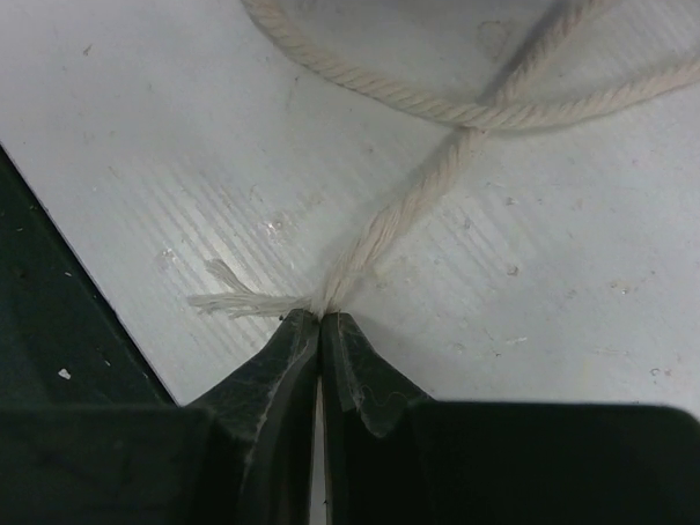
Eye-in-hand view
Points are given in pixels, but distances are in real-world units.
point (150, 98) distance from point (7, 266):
7.2 cm
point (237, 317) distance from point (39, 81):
10.3 cm
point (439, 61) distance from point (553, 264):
7.0 cm
